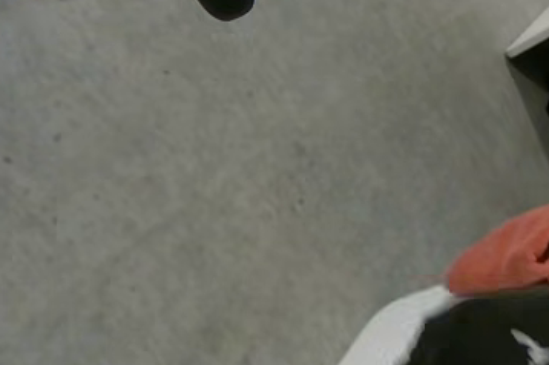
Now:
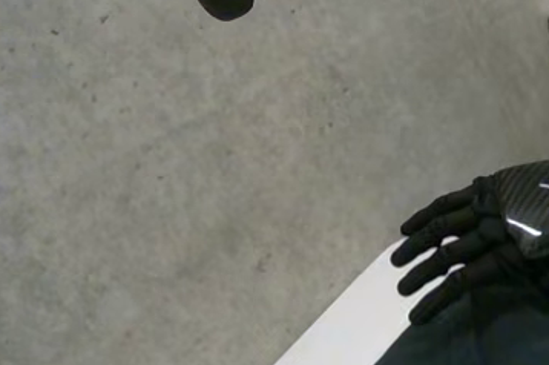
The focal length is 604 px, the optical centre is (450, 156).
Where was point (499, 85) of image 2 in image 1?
[465, 130]
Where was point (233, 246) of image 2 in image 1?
[216, 345]
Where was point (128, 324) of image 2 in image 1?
out of view
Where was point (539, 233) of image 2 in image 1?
moved
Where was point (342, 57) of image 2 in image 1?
[305, 131]
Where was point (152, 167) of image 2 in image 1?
[123, 280]
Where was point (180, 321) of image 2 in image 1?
out of view
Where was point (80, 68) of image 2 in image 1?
[38, 191]
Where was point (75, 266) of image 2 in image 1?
out of view
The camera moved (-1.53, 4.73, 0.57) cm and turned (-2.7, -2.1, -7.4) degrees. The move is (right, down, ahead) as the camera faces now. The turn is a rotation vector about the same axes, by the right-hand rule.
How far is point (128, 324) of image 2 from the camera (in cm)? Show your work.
Same point in image 1: out of view, so can't triangulate
Depth by eye ≈ 60.9 cm
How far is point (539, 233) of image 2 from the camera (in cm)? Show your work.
Same point in image 1: it moved, so can't triangulate
Depth by eye ≈ 39.7 cm
